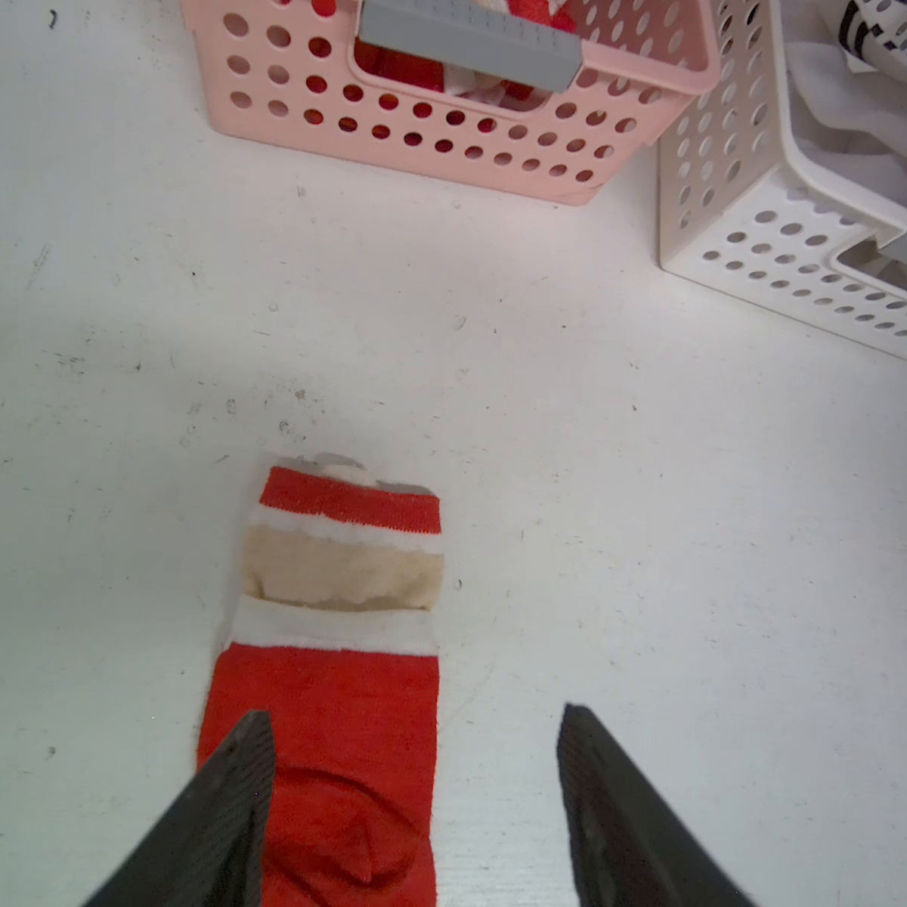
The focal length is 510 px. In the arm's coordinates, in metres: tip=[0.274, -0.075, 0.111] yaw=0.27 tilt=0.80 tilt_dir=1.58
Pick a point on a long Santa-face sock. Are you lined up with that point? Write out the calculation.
Long Santa-face sock: at (331, 659)
Where the gripper would land if it went straight down: (353, 677)
Error right in the picture ≈ -0.008 m
Error up in the picture ≈ 0.006 m
Picture right, in the arm's axes = (cos(yaw), sin(yaw)) = (cos(0.27), sin(0.27)) = (0.964, 0.267)
Picture up, in the arm's axes = (-sin(yaw), cos(yaw)) = (-0.267, 0.964)
Move = error right · picture right + error up · picture up = -0.008 · (0.964, 0.267) + 0.006 · (-0.267, 0.964) = (-0.009, 0.004) m
Goal = tip + move = (0.274, -0.075) + (-0.009, 0.004) = (0.265, -0.071) m
Length of the move = √((-0.009)² + 0.004²) = 0.010 m
Lined up (within 0.02 m)? 0.010 < 0.02, so yes
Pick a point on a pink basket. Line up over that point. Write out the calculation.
Pink basket: at (286, 83)
Where the gripper would land if it went straight down: (353, 677)
Error right in the picture ≈ -0.038 m
Error up in the picture ≈ 0.209 m
Picture right, in the arm's axes = (cos(yaw), sin(yaw)) = (cos(0.27), sin(0.27)) = (0.964, 0.267)
Picture up, in the arm's axes = (-sin(yaw), cos(yaw)) = (-0.267, 0.964)
Move = error right · picture right + error up · picture up = -0.038 · (0.964, 0.267) + 0.209 · (-0.267, 0.964) = (-0.092, 0.191) m
Goal = tip + move = (0.274, -0.075) + (-0.092, 0.191) = (0.182, 0.116) m
Length of the move = √((-0.092)² + 0.191²) = 0.212 m
Lined up already (within 0.02 m)? 0.212 ≥ 0.02, so no
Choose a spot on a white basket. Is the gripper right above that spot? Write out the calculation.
White basket: at (764, 218)
Where the gripper would land if it went straight down: (353, 677)
Error right in the picture ≈ 0.176 m
Error up in the picture ≈ 0.181 m
Picture right, in the arm's axes = (cos(yaw), sin(yaw)) = (cos(0.27), sin(0.27)) = (0.964, 0.267)
Picture up, in the arm's axes = (-sin(yaw), cos(yaw)) = (-0.267, 0.964)
Move = error right · picture right + error up · picture up = 0.176 · (0.964, 0.267) + 0.181 · (-0.267, 0.964) = (0.121, 0.221) m
Goal = tip + move = (0.274, -0.075) + (0.121, 0.221) = (0.395, 0.146) m
Length of the move = √(0.121² + 0.221²) = 0.252 m
Lined up (within 0.02 m)? 0.252 ≥ 0.02, so no
